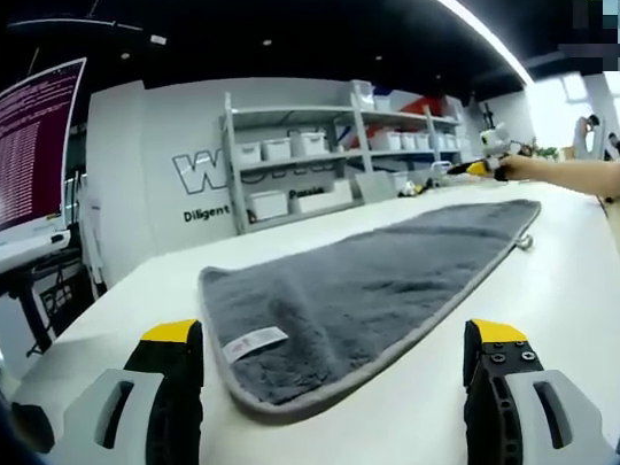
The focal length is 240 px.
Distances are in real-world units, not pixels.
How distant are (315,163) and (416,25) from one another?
7.708 ft

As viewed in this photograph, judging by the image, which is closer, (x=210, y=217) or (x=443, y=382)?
(x=443, y=382)

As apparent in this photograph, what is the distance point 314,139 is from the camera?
244.3cm

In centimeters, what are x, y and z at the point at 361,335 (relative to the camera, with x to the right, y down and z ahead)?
(3.6, 7.7, 16.7)

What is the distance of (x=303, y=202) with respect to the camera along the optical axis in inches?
102.43

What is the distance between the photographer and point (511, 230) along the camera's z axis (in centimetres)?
28.8

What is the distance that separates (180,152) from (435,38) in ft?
11.982

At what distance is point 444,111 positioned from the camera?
429.4 centimetres

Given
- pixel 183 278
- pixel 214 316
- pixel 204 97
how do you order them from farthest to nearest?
1. pixel 204 97
2. pixel 183 278
3. pixel 214 316

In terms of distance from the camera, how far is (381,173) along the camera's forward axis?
258.4cm

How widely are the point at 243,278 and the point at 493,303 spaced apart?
0.329 meters

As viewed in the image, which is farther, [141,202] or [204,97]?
[204,97]

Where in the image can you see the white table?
(443, 415)

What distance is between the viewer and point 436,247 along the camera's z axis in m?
0.321

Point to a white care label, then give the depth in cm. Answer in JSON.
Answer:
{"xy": [254, 340], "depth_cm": 18.1}

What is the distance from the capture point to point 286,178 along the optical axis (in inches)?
117.39

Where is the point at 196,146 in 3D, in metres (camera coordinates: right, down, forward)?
(-1.331, -0.968, 2.479)

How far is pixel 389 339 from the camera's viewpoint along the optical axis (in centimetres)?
15.3

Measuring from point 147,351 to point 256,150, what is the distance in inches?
97.25
